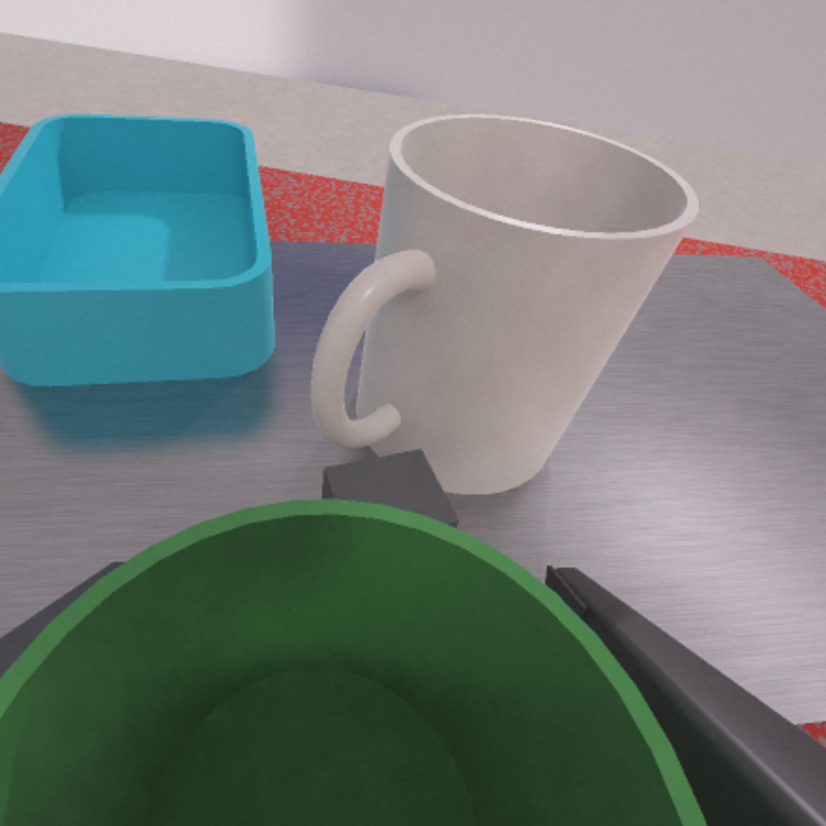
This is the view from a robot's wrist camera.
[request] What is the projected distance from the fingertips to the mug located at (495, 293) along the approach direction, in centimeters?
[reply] 2.1 centimeters
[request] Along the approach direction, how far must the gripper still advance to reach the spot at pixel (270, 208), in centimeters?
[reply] 26.1 centimeters
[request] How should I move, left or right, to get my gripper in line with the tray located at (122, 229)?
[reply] left
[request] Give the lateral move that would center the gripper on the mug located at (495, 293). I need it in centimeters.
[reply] right: 3.9 centimeters
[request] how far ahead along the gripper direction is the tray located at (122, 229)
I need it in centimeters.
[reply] 20.7 centimeters
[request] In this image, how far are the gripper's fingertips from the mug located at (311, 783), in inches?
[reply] 2.0 inches
